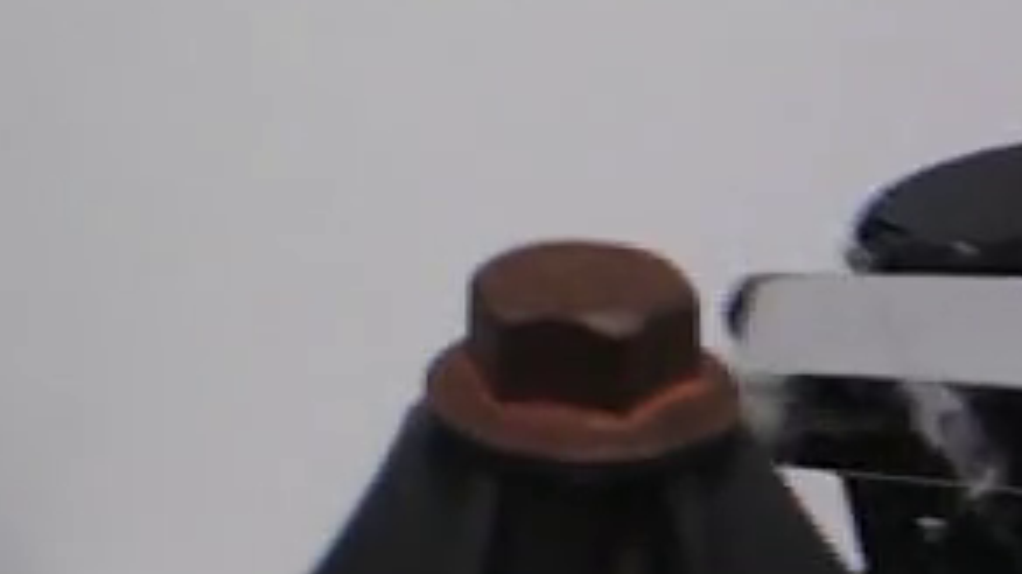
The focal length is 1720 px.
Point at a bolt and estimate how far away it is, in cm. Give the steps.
Position in the image: (582, 323)
Endpoints: (470, 327), (698, 327)
Size in pixels = 698 - 470 = 228 px
Physical size: about 1.3 cm
Depth = focal length * physical size / size in pixels = 1720 * 1.3 / 228 = 9.8 cm
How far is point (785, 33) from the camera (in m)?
0.655
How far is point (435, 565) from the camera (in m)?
0.092
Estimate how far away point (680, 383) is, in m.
0.102
